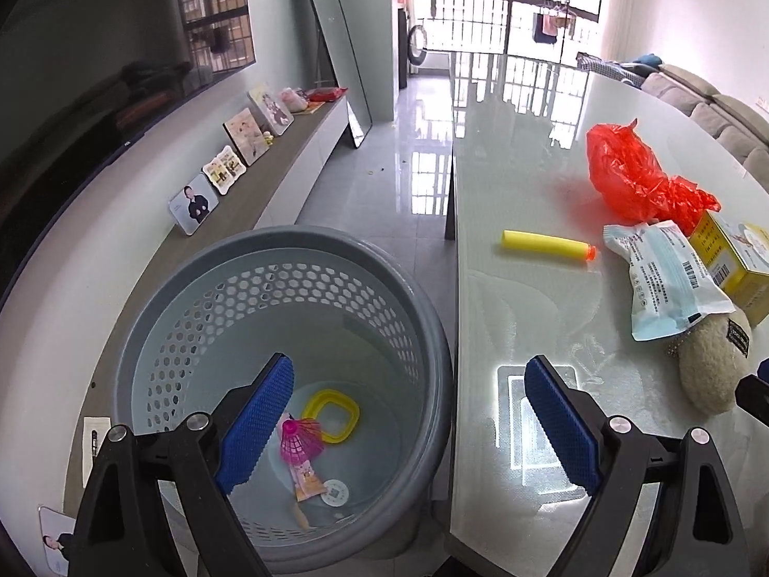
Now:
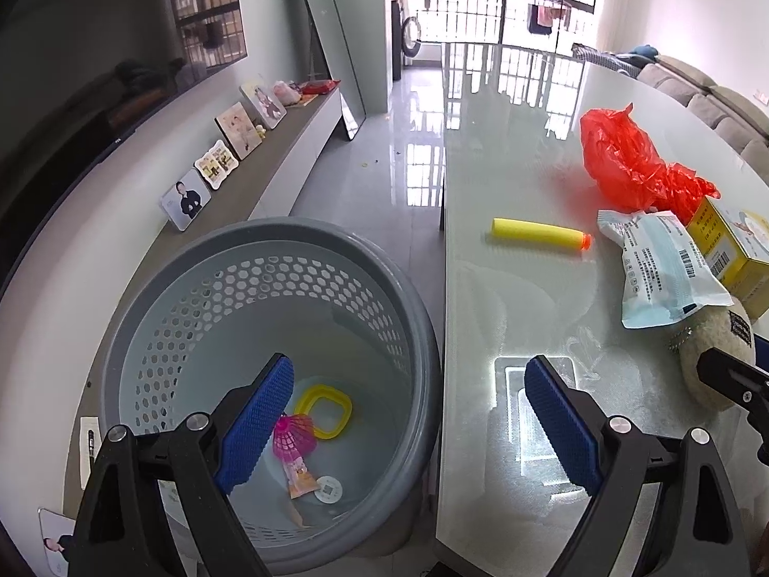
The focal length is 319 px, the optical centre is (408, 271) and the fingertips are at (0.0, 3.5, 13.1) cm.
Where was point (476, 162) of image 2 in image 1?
[481, 171]
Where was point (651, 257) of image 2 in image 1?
[657, 271]
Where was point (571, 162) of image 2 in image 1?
[575, 172]
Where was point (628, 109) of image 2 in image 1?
[632, 124]
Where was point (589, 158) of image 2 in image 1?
[595, 171]
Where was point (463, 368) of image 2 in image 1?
[474, 372]
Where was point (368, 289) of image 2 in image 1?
[380, 296]
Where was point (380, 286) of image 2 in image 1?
[392, 292]
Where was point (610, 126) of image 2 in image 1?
[615, 140]
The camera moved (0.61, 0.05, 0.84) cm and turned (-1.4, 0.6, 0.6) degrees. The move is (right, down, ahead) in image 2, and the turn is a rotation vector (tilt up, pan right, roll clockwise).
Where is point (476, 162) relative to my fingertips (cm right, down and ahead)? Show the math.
Match in image 1: (481, 171)
Lens distortion: small
Corrected for the turn = (481, 171) rotated by (1.4, -0.6, -0.6) degrees = (477, 162)
Parallax in x = 477 - 476 = 1 px, too small to triangulate
Depth ~ 27.1 cm
Right of the camera ~ 6.1 cm
Down from the camera ~ -9.8 cm
Offset = (right, down, depth) - fingertips = (6.1, -9.8, 27.1) - (0.0, 3.5, 13.1) = (6.1, -13.3, 14.0) cm
Between the fingers? no
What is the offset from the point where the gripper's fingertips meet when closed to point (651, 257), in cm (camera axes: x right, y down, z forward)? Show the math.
Match in image 1: (657, 271)
Lens distortion: too large to triangulate
Depth ~ 15.3 cm
Right of the camera ~ 14.9 cm
Down from the camera ~ -0.8 cm
Offset = (right, down, depth) - fingertips = (14.9, -0.8, 15.3) - (0.0, 3.5, 13.1) = (14.9, -4.3, 2.2) cm
Between the fingers? no
